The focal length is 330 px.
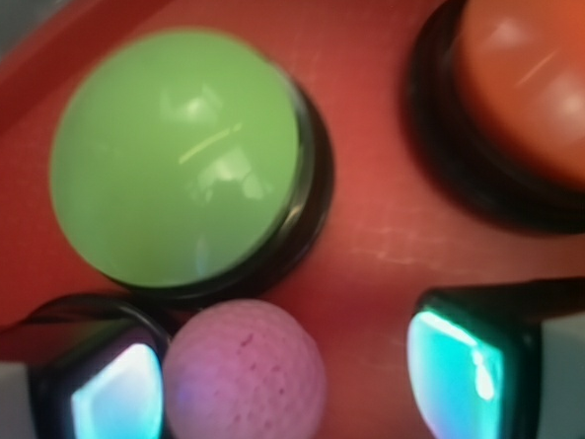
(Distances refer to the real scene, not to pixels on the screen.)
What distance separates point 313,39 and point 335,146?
0.042 meters

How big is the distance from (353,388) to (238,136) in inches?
3.17

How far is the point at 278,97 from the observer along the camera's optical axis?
0.082 m

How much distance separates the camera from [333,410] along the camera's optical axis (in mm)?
97

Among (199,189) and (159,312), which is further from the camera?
(159,312)

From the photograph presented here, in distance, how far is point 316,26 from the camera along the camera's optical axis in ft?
0.383

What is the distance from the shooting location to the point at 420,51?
97 mm

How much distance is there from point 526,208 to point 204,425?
0.098 metres

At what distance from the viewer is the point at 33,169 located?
122 millimetres

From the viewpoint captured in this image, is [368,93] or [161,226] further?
[368,93]

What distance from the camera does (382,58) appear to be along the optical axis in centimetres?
11.2

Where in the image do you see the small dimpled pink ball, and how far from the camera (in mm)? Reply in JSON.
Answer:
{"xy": [244, 378], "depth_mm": 67}

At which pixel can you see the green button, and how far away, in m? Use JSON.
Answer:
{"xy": [178, 154], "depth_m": 0.080}

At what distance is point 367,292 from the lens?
10.1 cm

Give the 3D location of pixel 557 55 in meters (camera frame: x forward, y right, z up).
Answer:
(0.072, 0.063, 0.039)

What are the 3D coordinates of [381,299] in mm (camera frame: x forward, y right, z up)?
(100, 28, -25)

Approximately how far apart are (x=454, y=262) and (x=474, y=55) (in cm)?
5.8

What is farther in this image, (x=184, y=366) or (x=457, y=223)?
(x=457, y=223)

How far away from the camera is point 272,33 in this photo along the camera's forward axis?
0.388ft
